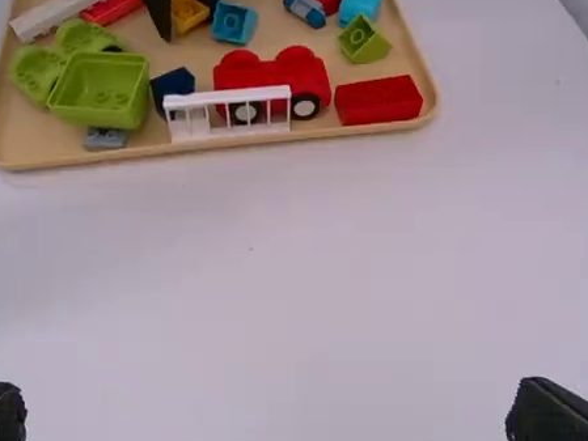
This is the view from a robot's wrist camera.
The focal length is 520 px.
farther from camera: the surface at (415, 359) than the surface at (305, 162)? Answer yes or no.
no

In this picture, how far from the camera is the surface at (529, 360) in inches?
12.9

For the surface at (271, 5) and the surface at (198, 177), which is farther from the camera?
surface at (271, 5)

I'd like the distance from the camera to the surface at (93, 56). Measure in inches.
15.8

